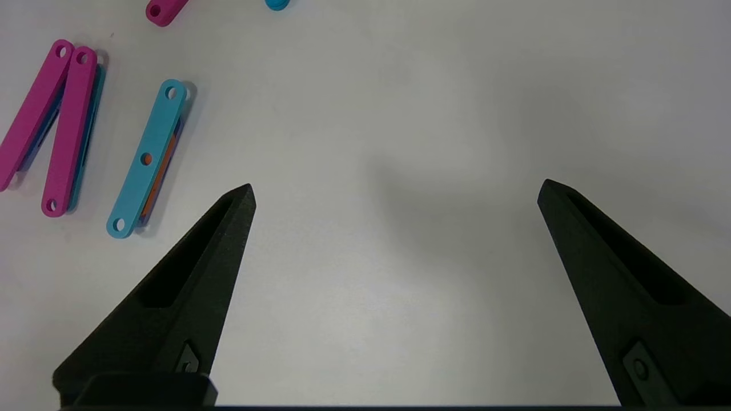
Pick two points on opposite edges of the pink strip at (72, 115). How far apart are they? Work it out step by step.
Physical span ≈ 12.8 cm
Edges: (52, 216), (86, 47)
Span in pixels = √((86 − 52)² + (216 − 47)²) = 172 px
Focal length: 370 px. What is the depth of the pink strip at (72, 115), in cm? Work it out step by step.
Depth = focal length × physical span / span in pixels = 370 × 12.8 / 172 = 27.5 cm
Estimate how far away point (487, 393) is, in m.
0.220
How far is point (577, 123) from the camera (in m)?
0.223
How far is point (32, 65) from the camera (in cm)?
29.6
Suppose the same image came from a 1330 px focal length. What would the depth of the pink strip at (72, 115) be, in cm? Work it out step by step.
Depth = focal length × physical span / span in pixels = 1330 × 12.8 / 172 = 99.0 cm
